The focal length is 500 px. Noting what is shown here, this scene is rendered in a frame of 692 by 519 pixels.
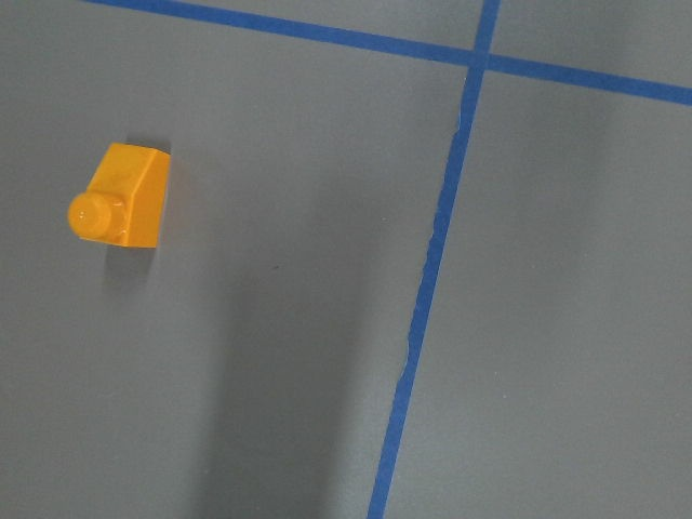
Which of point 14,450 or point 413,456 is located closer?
point 413,456

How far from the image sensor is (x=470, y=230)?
1.019 feet

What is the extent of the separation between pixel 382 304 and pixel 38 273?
23.6 centimetres

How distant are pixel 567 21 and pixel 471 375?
224 millimetres

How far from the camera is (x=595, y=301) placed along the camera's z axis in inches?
11.94

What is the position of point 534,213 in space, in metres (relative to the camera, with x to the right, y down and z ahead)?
(0.115, -0.027, 0.306)

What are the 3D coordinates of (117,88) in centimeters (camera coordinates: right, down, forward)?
(-15.4, -11.4, 33.4)

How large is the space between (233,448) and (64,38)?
29.8cm

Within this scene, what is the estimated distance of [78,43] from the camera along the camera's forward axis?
0.336 metres

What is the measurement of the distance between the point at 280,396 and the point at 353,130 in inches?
6.99

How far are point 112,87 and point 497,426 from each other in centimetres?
33.4

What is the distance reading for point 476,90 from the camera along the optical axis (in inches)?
12.16

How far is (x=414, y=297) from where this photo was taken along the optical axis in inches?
12.40

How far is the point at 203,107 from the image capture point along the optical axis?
0.328 metres

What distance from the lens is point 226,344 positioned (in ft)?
1.078

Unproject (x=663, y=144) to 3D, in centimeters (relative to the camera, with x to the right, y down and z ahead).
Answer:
(18.9, -6.8, 29.8)

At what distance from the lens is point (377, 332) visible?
31.8cm

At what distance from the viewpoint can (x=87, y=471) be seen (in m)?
0.341

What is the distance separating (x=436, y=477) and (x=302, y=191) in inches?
7.88

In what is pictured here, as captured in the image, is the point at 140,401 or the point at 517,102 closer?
the point at 517,102
